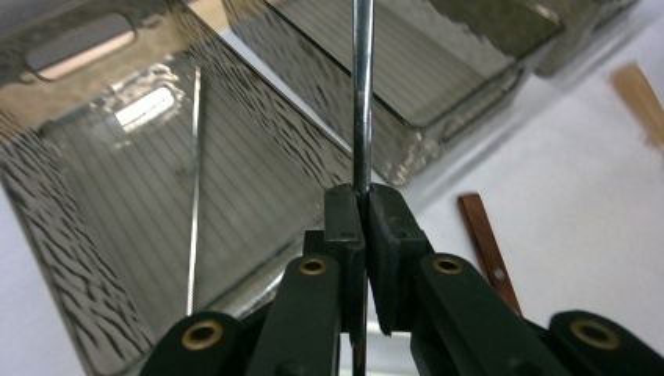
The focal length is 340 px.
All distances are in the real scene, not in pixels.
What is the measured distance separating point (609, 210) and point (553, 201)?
1.59 inches

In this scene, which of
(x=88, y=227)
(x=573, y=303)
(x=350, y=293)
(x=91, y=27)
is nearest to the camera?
(x=350, y=293)

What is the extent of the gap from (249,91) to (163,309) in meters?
0.161

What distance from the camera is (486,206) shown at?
0.253 metres

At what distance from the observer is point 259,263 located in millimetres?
230

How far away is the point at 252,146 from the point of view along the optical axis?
0.280 meters

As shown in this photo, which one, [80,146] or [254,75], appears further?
[80,146]

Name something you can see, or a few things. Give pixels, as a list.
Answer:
- metal chopstick (360, 94)

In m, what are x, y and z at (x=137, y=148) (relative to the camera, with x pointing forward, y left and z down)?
(0.281, 0.161, -0.033)

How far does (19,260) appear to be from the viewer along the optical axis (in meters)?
0.239

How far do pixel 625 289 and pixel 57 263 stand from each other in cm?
34.0

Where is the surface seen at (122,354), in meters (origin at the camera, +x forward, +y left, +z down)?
(0.166, 0.102, 0.082)

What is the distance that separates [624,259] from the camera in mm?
232

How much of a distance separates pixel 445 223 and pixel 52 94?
0.340 m

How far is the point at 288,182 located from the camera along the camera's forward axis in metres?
0.264

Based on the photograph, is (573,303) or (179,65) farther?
(179,65)

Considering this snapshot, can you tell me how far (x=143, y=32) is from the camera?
29.8cm

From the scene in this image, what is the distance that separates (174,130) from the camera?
288mm
